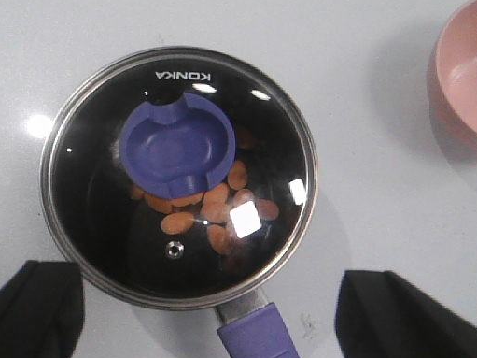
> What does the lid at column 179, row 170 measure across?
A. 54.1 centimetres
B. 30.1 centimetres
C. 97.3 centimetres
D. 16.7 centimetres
D. 16.7 centimetres
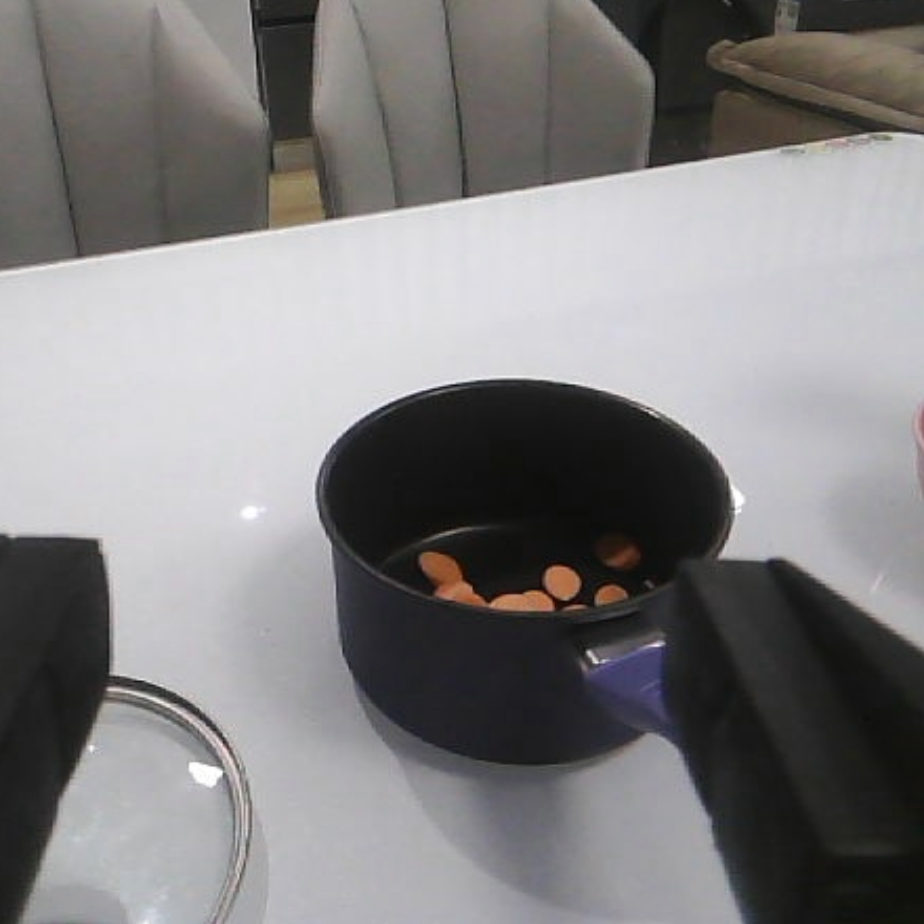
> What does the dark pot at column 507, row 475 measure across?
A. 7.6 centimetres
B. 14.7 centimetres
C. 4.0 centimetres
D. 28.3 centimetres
B. 14.7 centimetres
